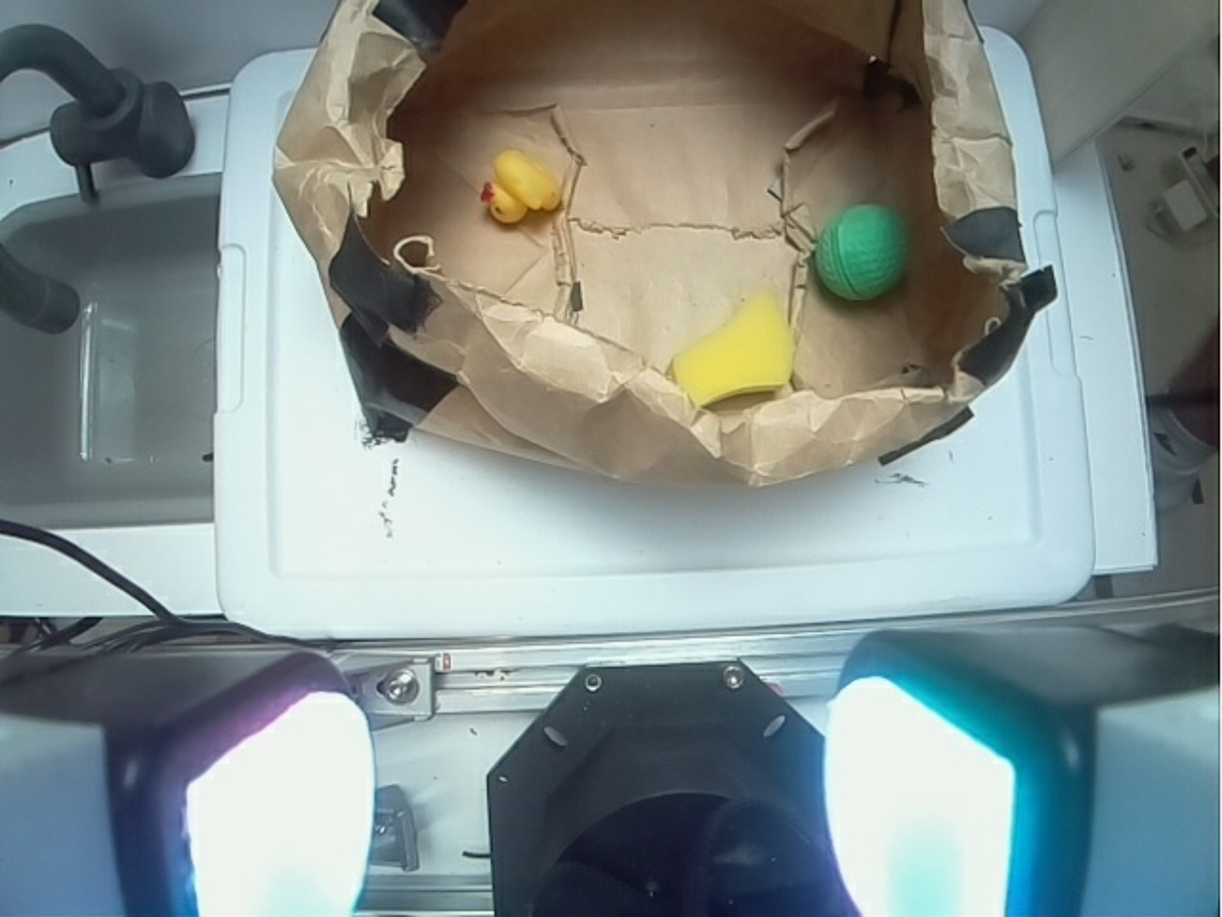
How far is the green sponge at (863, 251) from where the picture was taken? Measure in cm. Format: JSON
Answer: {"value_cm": 26.3}
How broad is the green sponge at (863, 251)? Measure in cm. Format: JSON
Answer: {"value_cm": 3.9}
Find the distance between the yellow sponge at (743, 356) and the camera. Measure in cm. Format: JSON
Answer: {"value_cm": 27.1}
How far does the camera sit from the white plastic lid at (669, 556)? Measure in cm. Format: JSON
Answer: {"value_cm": 28.6}
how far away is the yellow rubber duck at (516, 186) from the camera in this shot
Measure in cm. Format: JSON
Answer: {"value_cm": 28.7}
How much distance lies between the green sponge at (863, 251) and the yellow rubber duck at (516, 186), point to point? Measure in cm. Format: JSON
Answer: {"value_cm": 15.7}
